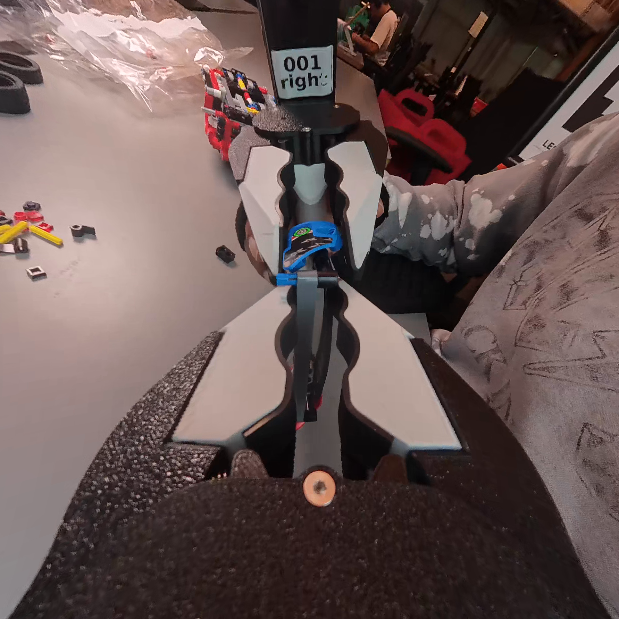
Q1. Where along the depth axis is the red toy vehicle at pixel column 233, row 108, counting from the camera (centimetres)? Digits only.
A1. 34.4

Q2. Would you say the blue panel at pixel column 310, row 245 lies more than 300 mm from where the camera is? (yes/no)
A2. no

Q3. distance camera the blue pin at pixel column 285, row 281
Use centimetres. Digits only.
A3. 11.2

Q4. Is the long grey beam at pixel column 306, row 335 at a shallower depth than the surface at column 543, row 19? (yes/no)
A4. yes

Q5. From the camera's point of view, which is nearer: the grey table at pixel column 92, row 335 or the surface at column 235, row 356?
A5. surface at column 235, row 356

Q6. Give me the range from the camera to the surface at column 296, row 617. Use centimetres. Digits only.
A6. 3.9

